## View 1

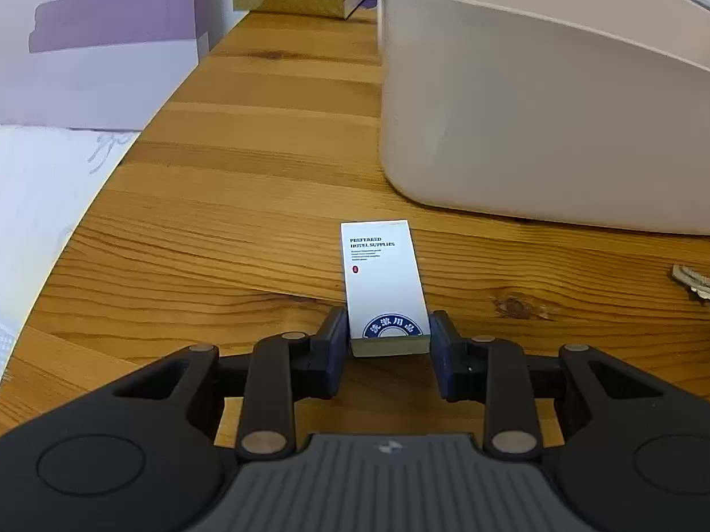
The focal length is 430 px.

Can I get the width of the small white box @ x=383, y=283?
3.0 cm

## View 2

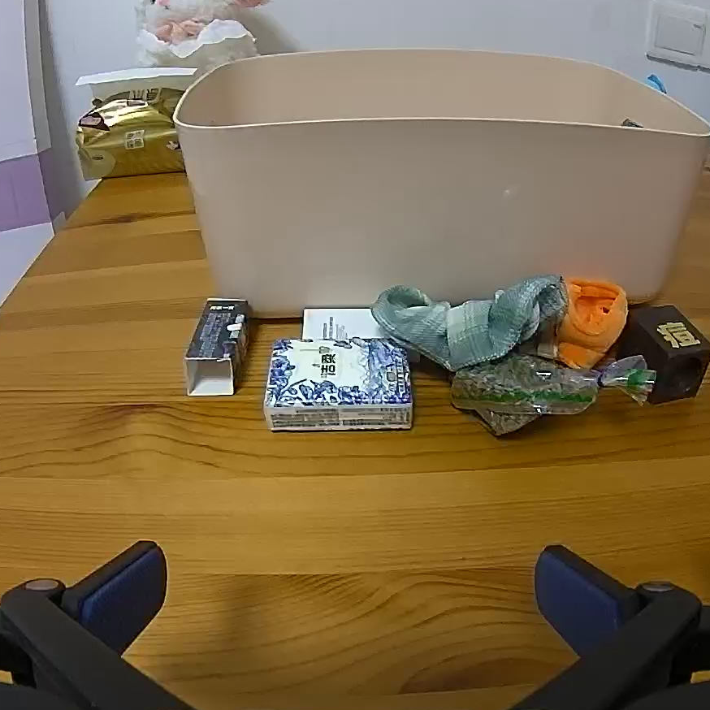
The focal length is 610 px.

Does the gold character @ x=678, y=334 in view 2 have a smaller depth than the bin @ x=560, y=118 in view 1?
nope

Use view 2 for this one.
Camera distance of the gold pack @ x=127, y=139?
52.3 cm

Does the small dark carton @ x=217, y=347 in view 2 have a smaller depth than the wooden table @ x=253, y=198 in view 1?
nope

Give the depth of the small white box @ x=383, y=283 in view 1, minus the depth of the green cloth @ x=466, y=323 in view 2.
-9.7 cm

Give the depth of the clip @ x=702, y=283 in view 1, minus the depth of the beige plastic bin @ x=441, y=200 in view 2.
-7.2 cm

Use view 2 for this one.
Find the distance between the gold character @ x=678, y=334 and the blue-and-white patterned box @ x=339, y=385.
17.5 cm

